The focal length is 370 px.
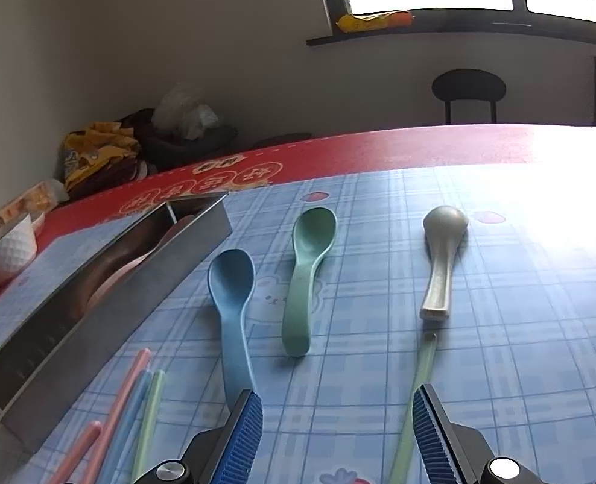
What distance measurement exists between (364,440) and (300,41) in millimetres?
1311

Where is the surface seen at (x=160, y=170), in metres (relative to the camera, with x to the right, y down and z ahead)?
(-0.440, -0.241, 1.135)

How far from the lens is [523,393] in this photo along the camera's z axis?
14.1cm

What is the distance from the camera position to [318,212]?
312 mm

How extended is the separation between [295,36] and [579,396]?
1.33 m

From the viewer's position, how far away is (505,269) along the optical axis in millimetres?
224

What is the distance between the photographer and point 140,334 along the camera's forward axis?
0.26m

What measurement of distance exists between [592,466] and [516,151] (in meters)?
0.41

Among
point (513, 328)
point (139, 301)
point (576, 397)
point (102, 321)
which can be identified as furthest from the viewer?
point (139, 301)

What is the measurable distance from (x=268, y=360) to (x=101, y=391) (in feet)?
0.41

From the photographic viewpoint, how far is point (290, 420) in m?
0.17

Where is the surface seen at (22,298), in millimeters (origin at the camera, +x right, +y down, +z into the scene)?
(-381, 56, 405)

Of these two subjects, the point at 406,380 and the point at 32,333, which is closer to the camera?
the point at 406,380

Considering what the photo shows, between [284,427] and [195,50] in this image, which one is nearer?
[284,427]

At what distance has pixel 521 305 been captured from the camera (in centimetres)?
19.1

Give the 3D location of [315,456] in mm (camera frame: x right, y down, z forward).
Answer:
(6, 94, 145)

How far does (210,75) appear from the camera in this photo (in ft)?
4.24

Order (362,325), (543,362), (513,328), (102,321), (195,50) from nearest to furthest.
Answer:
(543,362)
(513,328)
(362,325)
(102,321)
(195,50)

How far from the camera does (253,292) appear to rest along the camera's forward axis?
0.25 m

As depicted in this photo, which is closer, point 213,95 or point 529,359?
point 529,359

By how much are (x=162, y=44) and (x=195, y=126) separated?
1.515 feet

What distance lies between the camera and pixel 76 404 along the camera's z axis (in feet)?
0.69

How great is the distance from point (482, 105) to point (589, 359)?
120.0cm
